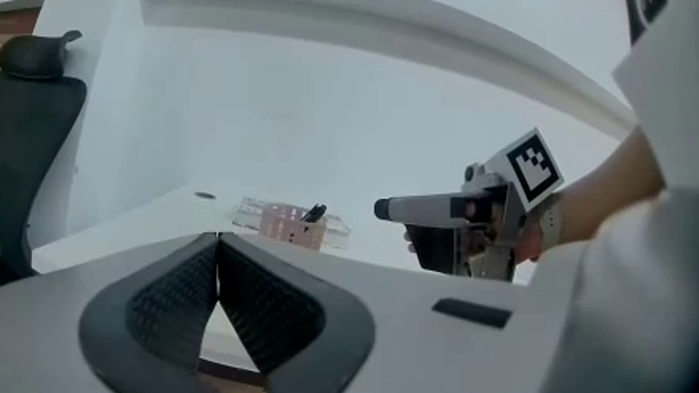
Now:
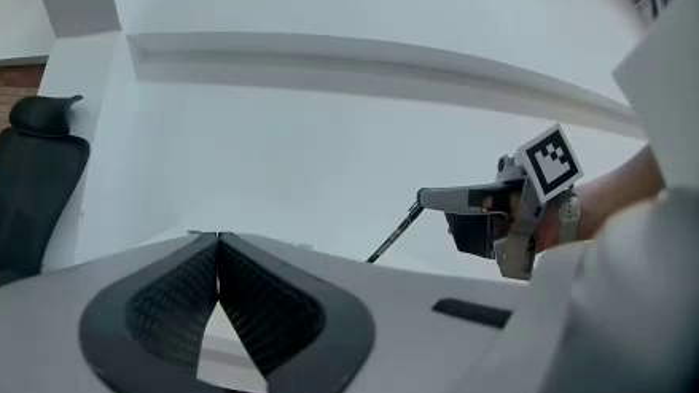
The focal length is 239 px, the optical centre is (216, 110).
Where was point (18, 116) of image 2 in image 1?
[7, 58]
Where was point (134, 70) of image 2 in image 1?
[141, 12]
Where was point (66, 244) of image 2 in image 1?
[56, 203]
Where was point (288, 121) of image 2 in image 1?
[315, 76]
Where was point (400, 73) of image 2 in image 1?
[435, 39]
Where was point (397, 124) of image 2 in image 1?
[429, 92]
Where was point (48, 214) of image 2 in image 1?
[35, 166]
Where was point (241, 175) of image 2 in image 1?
[258, 133]
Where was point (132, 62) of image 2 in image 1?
[140, 3]
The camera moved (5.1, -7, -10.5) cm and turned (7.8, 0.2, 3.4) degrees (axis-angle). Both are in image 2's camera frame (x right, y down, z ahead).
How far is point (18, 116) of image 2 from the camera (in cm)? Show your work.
Match in image 1: (7, 58)
Lens distortion: too large to triangulate
Depth ≈ 75.6 cm
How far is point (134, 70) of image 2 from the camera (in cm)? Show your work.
Match in image 1: (141, 12)
Lens distortion: too large to triangulate
Depth ≈ 103.6 cm
